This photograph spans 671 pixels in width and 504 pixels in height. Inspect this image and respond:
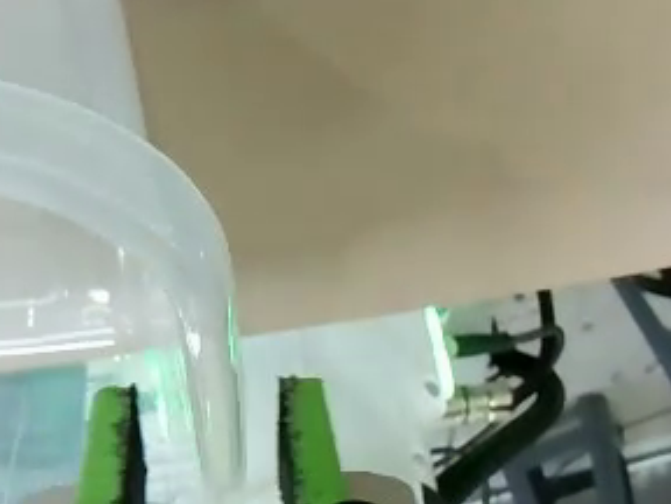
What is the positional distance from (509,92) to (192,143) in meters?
0.082

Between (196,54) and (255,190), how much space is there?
47mm

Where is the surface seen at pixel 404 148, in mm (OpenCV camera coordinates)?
(18, -27, 221)

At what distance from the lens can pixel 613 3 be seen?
194mm

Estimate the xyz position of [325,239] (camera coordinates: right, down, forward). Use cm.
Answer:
(-0.3, -0.4, 24.4)

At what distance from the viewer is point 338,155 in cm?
21.9

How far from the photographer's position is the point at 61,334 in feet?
0.794

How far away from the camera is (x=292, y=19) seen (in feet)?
0.604

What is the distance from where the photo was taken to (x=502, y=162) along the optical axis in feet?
0.755

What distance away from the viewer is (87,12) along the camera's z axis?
0.566ft

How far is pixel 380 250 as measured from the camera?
0.251 meters

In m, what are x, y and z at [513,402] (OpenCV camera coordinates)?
(0.112, 0.092, 0.511)

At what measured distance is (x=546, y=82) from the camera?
0.211 meters

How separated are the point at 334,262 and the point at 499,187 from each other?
2.11 inches

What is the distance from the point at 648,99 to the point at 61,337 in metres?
0.183

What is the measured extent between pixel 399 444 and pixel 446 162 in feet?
0.648

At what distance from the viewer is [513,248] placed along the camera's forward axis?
260 millimetres
